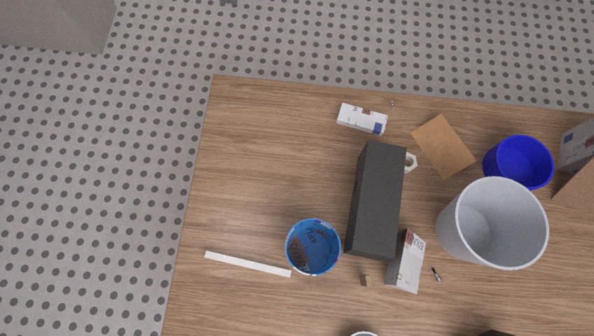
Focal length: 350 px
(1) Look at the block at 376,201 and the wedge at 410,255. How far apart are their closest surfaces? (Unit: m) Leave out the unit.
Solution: 0.018
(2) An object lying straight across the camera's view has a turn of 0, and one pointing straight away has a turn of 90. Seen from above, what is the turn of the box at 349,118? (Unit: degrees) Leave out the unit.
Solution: 17
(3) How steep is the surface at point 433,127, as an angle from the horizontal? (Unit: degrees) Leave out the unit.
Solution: 18
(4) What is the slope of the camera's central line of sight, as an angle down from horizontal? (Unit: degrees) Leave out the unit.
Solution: 73
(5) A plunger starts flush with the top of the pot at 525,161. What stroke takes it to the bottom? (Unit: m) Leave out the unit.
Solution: 0.056
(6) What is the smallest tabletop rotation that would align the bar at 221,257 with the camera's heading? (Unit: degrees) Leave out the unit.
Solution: 81
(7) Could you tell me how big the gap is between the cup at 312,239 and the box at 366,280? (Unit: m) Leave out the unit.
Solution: 0.064
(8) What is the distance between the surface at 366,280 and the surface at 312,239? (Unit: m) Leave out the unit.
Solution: 0.136
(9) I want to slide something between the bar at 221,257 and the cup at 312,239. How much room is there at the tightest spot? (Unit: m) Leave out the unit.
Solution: 0.010
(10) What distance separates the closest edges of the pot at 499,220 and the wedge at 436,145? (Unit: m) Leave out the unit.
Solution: 0.055
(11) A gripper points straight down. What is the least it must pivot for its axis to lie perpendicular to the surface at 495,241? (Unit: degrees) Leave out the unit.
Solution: 81
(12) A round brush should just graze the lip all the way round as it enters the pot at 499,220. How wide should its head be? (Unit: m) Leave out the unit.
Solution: 0.151
